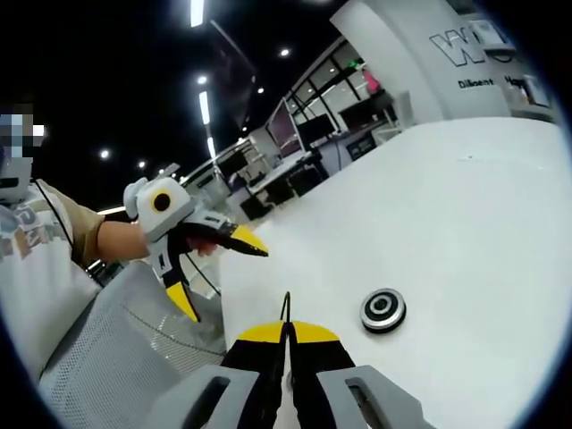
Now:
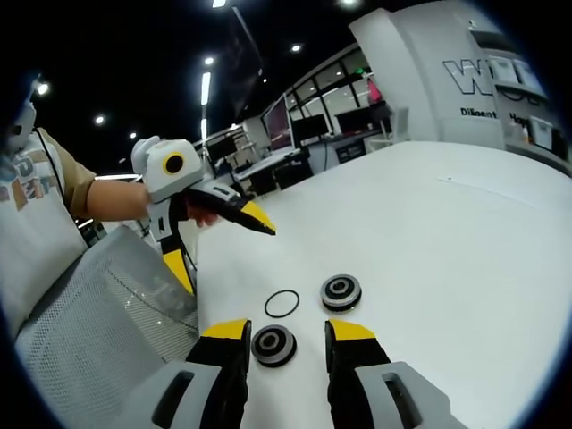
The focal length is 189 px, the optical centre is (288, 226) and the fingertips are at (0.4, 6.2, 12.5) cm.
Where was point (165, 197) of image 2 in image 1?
[162, 234]
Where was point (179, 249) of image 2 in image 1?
[179, 282]
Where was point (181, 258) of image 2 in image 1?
[183, 290]
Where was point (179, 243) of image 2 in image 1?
[179, 276]
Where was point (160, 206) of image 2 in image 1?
[159, 244]
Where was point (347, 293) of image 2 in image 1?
[390, 312]
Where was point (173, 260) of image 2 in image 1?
[176, 293]
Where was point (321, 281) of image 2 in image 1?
[359, 299]
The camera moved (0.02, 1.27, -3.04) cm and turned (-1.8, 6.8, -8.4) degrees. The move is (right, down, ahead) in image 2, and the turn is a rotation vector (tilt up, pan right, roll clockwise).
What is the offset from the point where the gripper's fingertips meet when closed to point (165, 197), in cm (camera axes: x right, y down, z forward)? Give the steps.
Match in image 1: (162, 234)
Lens distortion: too large to triangulate
Depth ~ 19.6 cm
Right of the camera ~ -15.1 cm
Down from the camera ~ -3.7 cm
From the fingertips = (right, down, depth) - fingertips = (-15.1, -3.7, 19.6) - (0.4, 6.2, 12.5) = (-15.5, -9.9, 7.1) cm
Between the fingers? no
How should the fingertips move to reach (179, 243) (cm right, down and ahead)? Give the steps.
Match in image 1: (179, 276)
Lens distortion: too large to triangulate
Depth ~ 17.1 cm
Right of the camera ~ -11.2 cm
Down from the camera ~ 1.7 cm
From the fingertips = (right, down, depth) - fingertips = (-11.2, 1.7, 17.1) - (0.4, 6.2, 12.5) = (-11.6, -4.5, 4.6) cm
Between the fingers? no
